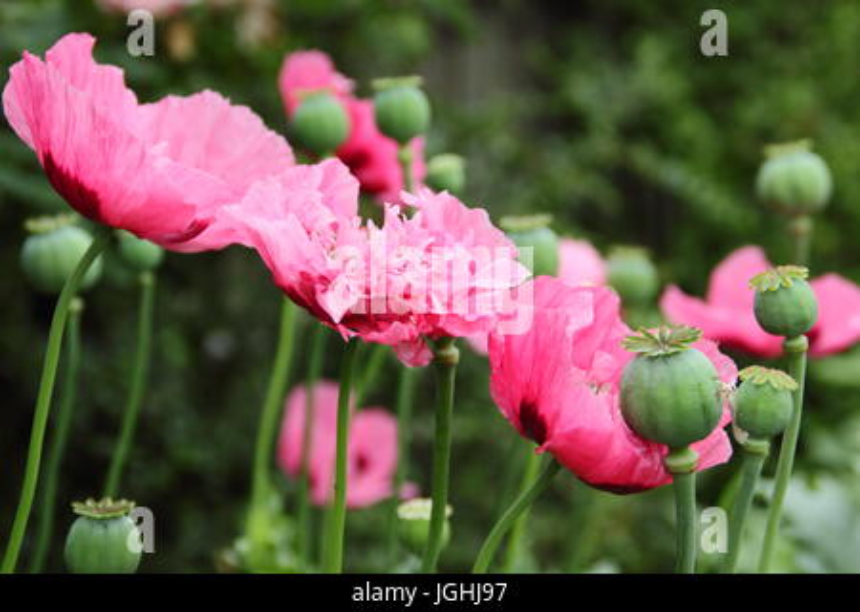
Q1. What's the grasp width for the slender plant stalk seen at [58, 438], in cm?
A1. 0.7 centimetres

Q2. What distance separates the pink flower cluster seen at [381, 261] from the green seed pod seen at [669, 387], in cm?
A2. 10.8 centimetres

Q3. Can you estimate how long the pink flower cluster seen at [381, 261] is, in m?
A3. 0.101 metres

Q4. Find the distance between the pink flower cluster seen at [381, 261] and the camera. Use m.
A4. 0.702 metres

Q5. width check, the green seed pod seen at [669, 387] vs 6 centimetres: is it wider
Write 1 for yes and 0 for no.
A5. 0

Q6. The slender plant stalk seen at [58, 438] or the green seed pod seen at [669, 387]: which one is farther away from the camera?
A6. the slender plant stalk

